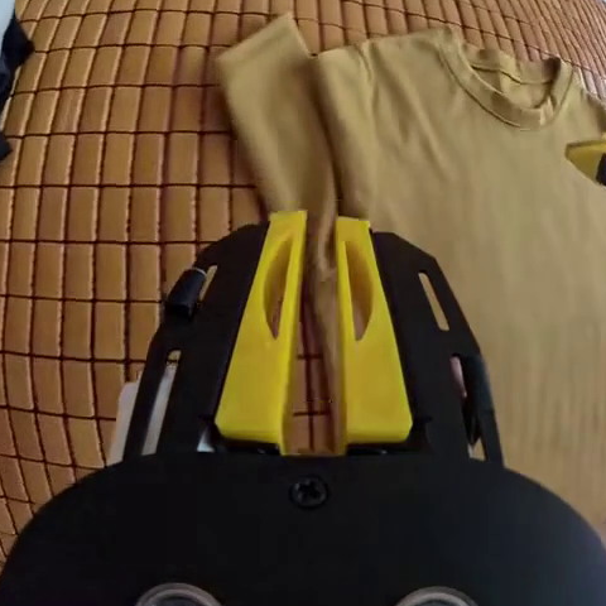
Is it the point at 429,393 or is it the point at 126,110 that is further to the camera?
the point at 126,110

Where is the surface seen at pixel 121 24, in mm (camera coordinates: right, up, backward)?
(-186, 256, -247)

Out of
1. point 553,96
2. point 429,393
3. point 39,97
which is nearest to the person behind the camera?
point 429,393

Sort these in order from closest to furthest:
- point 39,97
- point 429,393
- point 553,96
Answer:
point 429,393
point 39,97
point 553,96

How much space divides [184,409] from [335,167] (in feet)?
0.86

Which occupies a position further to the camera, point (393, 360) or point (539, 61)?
point (539, 61)

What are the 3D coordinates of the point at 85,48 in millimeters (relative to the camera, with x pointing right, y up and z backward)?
(-217, 225, -242)

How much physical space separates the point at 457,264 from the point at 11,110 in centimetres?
45.1

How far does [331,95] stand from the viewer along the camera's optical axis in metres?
0.28

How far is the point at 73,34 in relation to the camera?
0.781 ft

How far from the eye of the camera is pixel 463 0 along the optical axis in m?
0.33

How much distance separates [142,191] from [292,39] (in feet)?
0.67

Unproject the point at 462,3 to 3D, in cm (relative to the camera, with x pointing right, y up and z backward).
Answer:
(21.6, 38.8, -32.6)

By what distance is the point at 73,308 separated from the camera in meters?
0.26

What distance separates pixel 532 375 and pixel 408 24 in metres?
0.43

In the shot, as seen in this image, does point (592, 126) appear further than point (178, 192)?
Yes

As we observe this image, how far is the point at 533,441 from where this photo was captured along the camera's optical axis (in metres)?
0.34

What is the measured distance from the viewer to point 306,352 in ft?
0.94

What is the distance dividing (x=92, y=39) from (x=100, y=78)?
0.05 meters

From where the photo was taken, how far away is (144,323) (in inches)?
10.57

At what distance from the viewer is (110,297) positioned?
263 mm

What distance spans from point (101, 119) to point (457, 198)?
34.4 cm

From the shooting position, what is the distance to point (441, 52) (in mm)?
316
